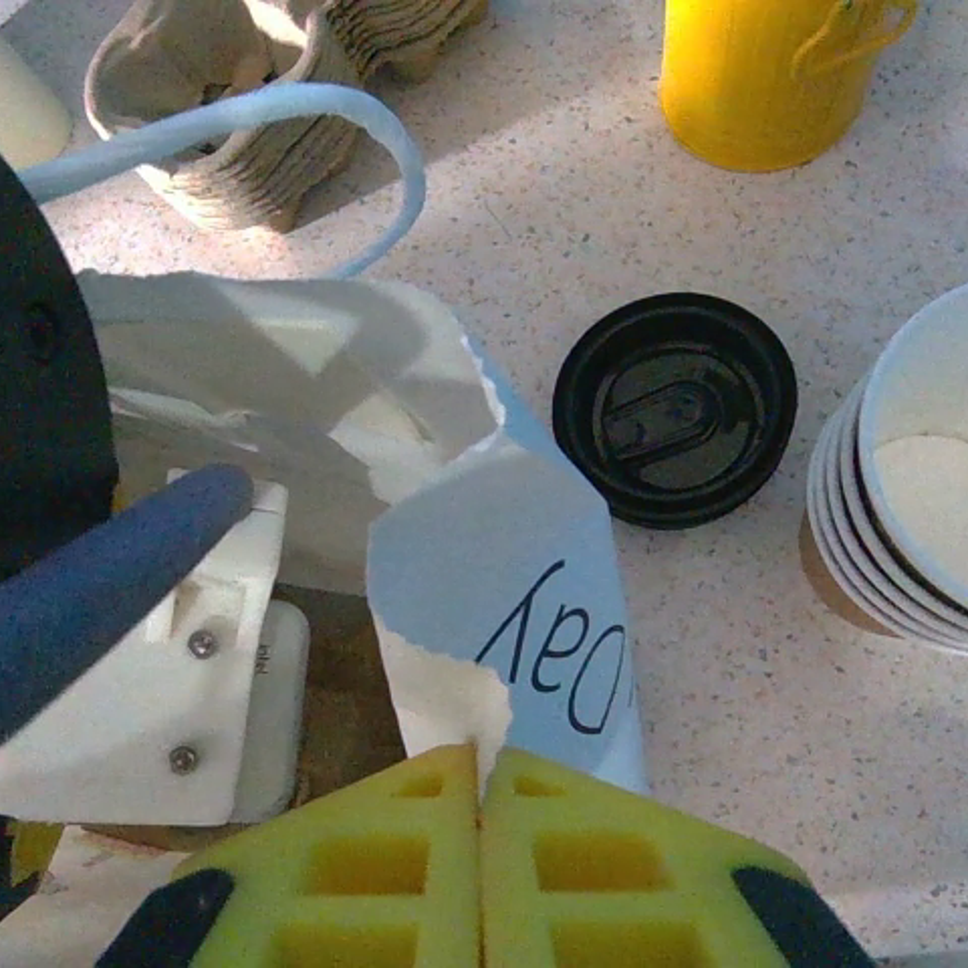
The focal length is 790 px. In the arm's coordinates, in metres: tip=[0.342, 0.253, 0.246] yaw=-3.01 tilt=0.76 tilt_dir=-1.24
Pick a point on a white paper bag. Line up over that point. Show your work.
White paper bag: at (505, 557)
Going straight down, the gripper lands at: (585, 742)
Error right in the image ≈ 0.004 m
Error up in the image ≈ 0.028 m
Image right, in the arm's axes = (cos(yaw), sin(yaw)) = (cos(-3.01), sin(-3.01)) = (-0.991, -0.131)
Image up, in the arm's axes = (-sin(yaw), cos(yaw)) = (0.131, -0.991)
Move = error right × image right + error up × image up = 0.004 × (-0.991, -0.131) + 0.028 × (0.131, -0.991) = (0.000, -0.028) m
New position = tip + move = (0.342, 0.253) + (0.000, -0.028) = (0.342, 0.225) m
Length of the move = √(0.000² + (-0.028)²) = 0.028 m
Lined up before moving (within 0.02 m)? 0.028 ≥ 0.02, so no
